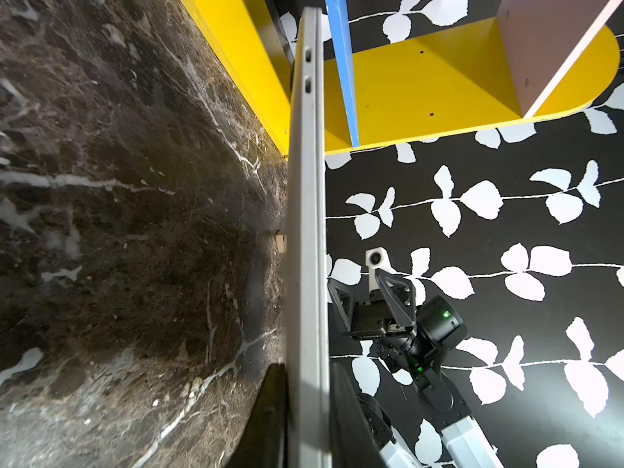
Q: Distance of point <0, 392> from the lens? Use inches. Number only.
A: 4.3
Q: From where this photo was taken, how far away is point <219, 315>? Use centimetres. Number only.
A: 26.6
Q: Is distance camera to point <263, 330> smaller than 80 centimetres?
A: Yes.
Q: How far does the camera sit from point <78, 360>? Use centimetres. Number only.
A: 13.9
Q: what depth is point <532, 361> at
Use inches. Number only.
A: 25.9
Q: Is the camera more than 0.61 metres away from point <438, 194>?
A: Yes.
